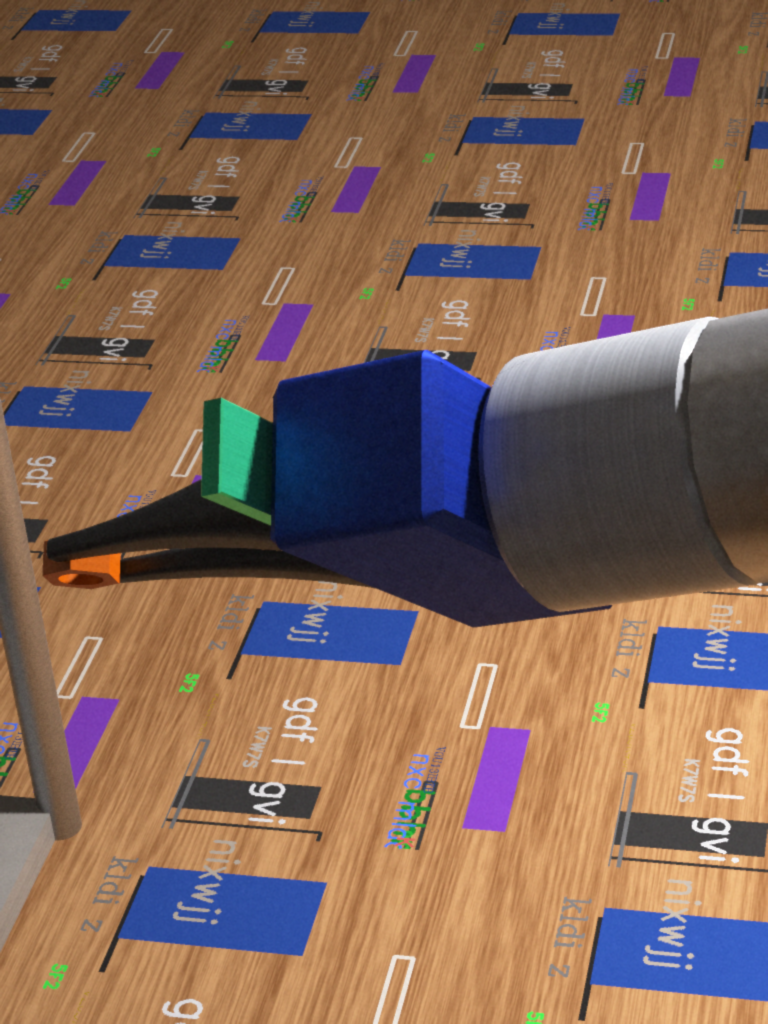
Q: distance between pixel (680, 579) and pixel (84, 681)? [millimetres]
595
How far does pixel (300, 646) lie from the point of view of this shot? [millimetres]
1104
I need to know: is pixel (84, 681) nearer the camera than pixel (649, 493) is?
No
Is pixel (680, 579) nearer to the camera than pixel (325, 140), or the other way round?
pixel (680, 579)
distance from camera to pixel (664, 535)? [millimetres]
531
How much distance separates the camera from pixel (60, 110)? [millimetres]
1675
